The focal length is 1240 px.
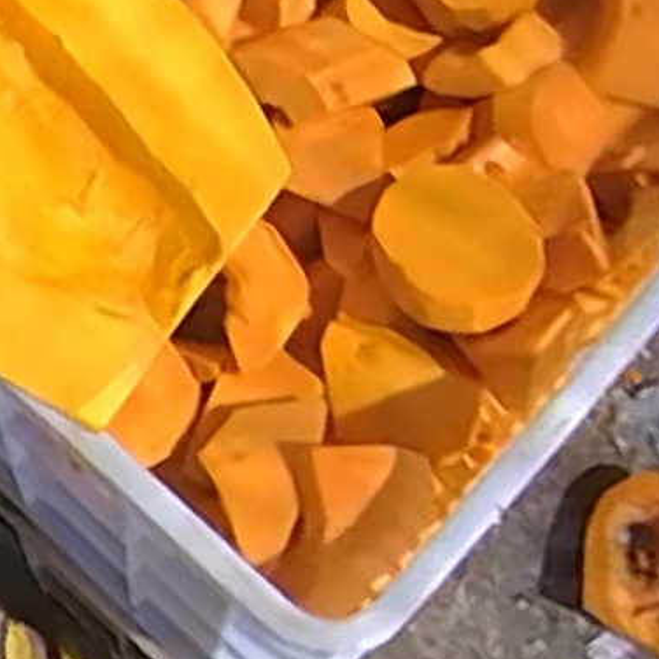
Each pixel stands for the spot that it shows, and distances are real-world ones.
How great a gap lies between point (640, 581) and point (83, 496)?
1.999 feet

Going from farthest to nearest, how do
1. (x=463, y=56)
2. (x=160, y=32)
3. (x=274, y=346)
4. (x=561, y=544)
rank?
(x=561, y=544)
(x=463, y=56)
(x=274, y=346)
(x=160, y=32)

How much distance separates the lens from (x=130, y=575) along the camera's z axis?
69.2cm

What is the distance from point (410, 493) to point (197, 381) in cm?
12.8

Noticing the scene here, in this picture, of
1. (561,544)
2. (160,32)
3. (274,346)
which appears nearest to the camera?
(160,32)

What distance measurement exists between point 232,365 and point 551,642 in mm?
545

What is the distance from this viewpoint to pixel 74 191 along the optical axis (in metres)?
0.433

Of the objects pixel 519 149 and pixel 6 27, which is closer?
pixel 6 27

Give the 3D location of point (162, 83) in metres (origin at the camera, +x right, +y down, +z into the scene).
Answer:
(-0.058, -0.085, 0.421)

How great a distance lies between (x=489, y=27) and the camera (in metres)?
0.725

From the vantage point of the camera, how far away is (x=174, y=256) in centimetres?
42.4

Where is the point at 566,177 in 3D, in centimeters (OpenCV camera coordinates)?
(13.1, -8.4, 69.8)

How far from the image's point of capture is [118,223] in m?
0.429

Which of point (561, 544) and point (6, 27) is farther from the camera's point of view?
point (561, 544)

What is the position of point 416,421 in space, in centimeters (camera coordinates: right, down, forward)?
(4.4, 4.6, 64.8)

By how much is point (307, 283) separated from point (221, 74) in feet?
0.862

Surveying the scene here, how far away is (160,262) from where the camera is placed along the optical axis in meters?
0.427

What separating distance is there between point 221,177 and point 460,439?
264 mm

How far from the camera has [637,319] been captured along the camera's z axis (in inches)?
23.55

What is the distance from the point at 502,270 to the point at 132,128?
0.276 metres

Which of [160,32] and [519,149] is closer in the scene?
[160,32]

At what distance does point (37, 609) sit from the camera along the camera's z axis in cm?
98.5
